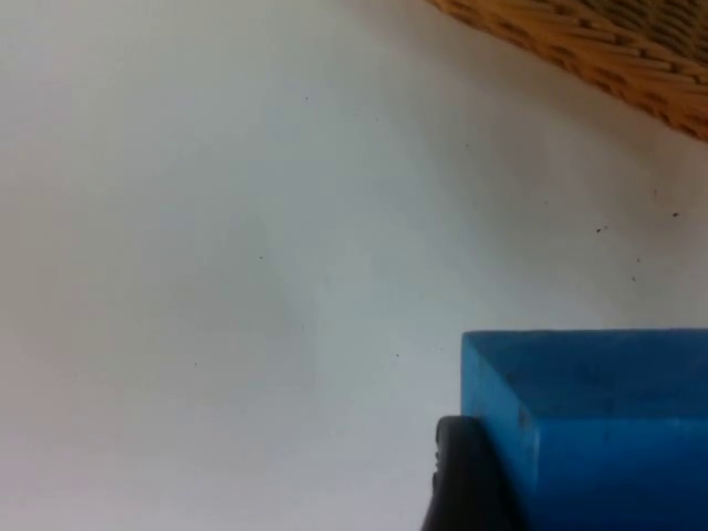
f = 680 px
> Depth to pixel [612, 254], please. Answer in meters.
roughly 0.318 m
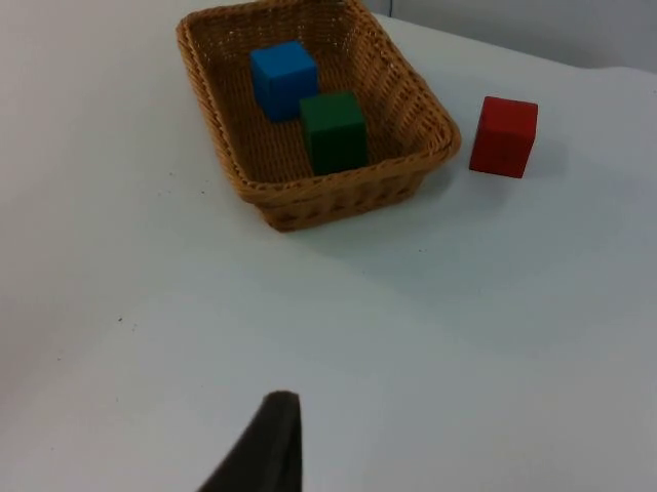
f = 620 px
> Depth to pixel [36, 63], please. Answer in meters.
roughly 0.695 m
